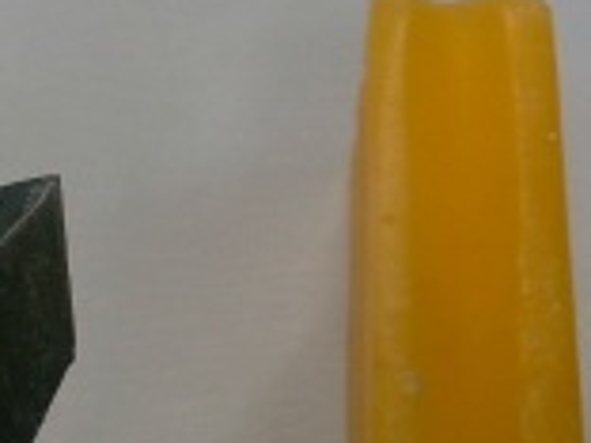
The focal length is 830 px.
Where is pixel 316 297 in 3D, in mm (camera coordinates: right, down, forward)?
(5, 17, 185)

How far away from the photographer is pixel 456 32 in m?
0.13

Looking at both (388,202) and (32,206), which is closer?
(32,206)

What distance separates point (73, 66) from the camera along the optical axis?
206 millimetres

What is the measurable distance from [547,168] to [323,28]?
9.7 cm

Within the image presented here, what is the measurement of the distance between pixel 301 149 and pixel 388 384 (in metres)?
0.09

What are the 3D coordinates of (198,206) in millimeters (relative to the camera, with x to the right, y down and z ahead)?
(-23, -3, 193)

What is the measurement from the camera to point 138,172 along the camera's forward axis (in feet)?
0.64

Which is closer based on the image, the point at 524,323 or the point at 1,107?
the point at 524,323

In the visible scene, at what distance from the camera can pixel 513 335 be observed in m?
0.12

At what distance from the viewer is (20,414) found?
0.302 ft

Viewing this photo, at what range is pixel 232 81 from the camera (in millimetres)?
203

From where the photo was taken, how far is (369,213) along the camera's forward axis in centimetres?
12.8

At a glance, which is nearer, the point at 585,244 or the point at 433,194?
the point at 433,194

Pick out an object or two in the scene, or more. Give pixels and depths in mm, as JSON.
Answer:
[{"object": "block", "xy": [464, 369], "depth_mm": 114}]

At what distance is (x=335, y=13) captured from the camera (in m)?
0.21

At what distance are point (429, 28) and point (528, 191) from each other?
0.03 m

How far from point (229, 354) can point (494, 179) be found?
0.08 m
